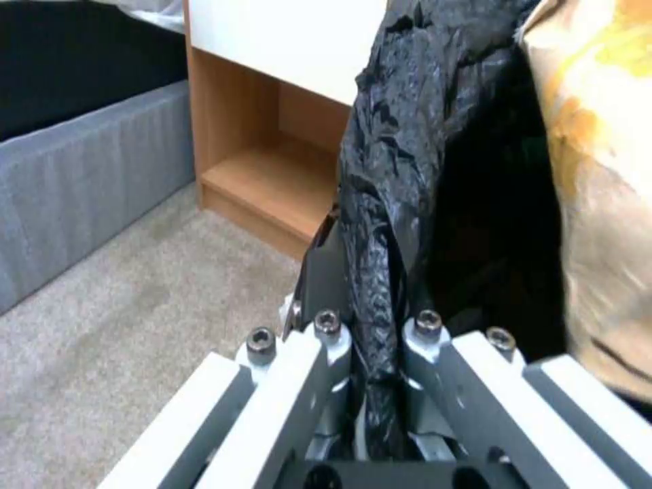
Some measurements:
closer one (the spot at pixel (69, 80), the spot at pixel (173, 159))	the spot at pixel (69, 80)
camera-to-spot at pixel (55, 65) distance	0.52 m
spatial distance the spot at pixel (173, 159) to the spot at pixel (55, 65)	0.27 m
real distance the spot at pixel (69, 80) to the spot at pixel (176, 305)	0.32 m
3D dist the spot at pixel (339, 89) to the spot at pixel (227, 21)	0.23 m
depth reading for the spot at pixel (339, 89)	0.52 m
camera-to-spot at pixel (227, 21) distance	0.57 m
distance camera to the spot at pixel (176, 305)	0.57 m
